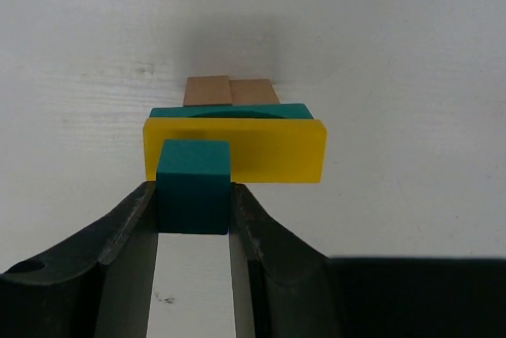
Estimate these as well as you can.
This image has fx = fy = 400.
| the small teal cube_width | 25 mm. |
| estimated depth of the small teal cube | 133 mm. |
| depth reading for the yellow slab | 165 mm. |
